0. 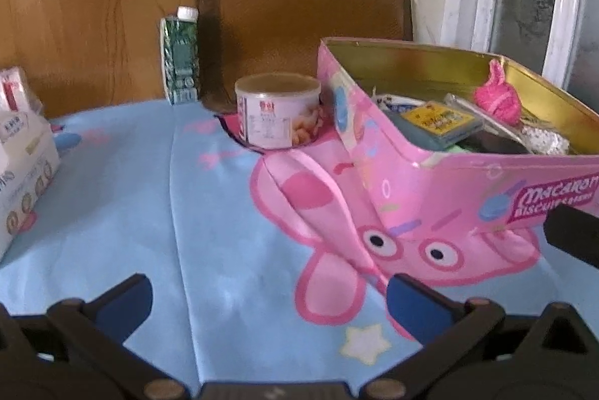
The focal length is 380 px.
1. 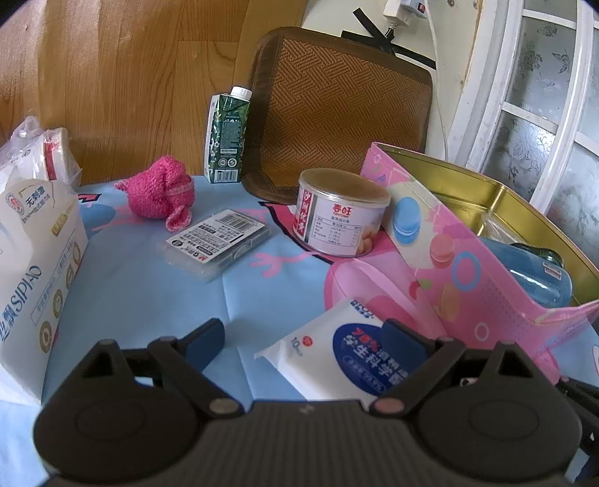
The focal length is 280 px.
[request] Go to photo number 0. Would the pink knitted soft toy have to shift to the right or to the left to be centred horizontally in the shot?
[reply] left
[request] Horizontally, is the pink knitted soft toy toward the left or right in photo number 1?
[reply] left
